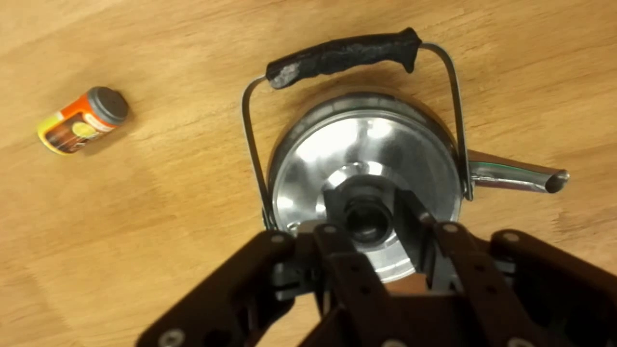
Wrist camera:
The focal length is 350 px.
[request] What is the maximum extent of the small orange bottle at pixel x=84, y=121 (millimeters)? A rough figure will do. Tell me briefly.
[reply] around 59 mm
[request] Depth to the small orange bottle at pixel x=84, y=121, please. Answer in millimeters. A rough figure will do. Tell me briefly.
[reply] Approximately 231 mm.
